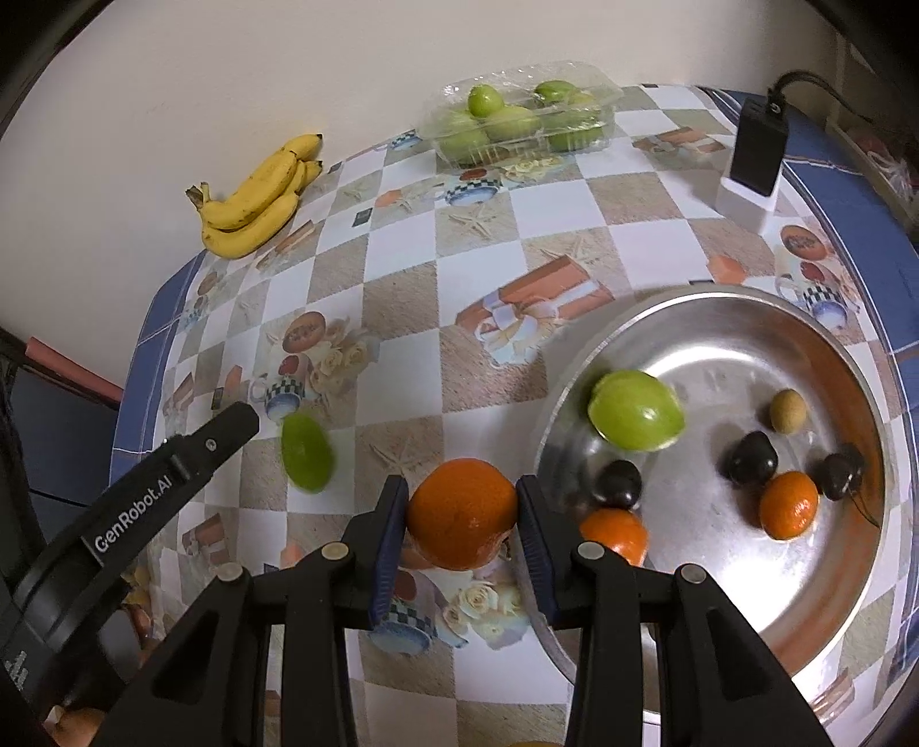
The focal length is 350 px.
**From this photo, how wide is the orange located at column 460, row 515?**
~3.3 centimetres

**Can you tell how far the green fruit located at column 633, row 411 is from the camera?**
~15.1 centimetres

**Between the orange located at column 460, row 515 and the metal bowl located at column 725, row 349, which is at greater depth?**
the metal bowl

